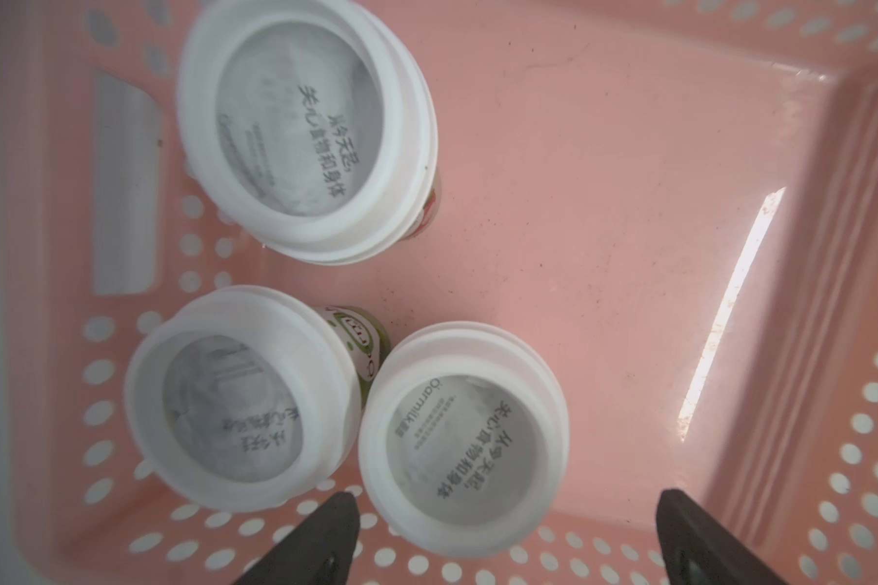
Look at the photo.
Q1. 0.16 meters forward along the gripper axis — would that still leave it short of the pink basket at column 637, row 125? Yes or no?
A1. No

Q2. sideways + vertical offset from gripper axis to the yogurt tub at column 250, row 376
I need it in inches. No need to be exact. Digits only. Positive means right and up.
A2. (-3, 1)

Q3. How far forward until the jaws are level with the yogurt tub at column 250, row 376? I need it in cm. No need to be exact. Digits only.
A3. 2

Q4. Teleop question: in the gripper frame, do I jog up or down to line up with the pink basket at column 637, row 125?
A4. up

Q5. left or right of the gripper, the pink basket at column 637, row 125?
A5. right

